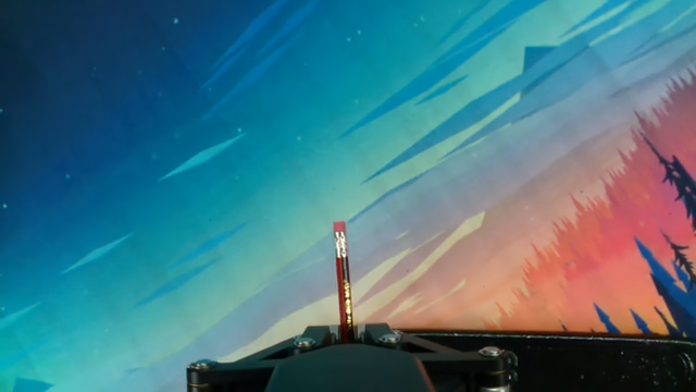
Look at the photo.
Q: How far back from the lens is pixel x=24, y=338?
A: Along the camera's viewing axis, pixel x=24, y=338 is 34.8 cm out.
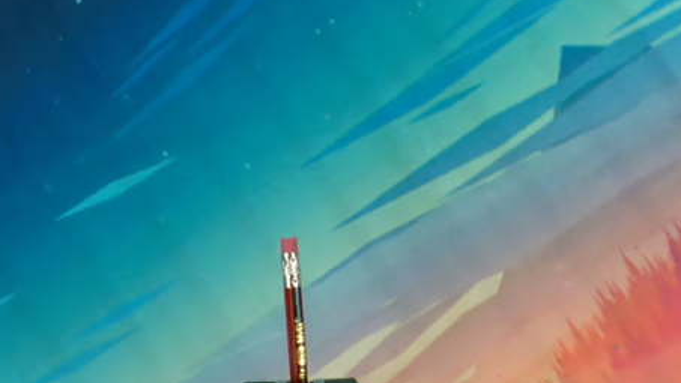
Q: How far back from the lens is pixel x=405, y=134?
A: Along the camera's viewing axis, pixel x=405, y=134 is 33.0 cm out.
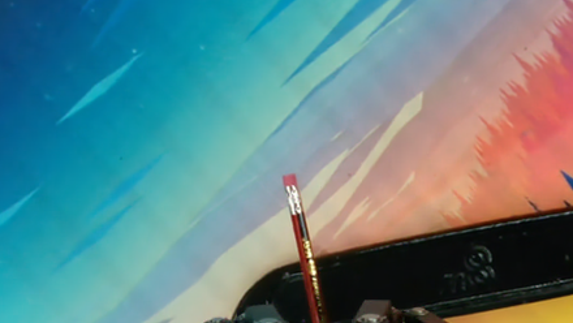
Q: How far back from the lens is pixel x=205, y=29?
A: Along the camera's viewing axis, pixel x=205, y=29 is 35.3 cm out.
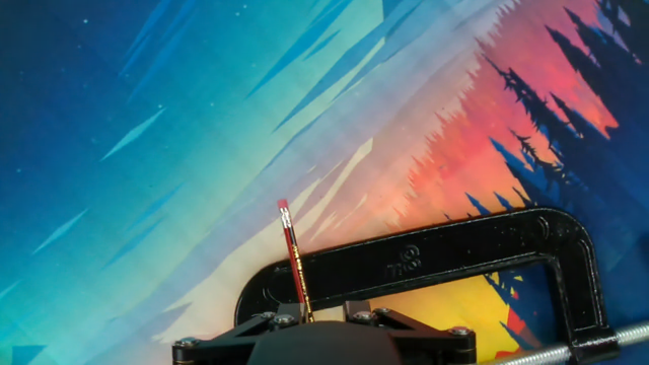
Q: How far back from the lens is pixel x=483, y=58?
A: Along the camera's viewing axis, pixel x=483, y=58 is 36.9 cm out.
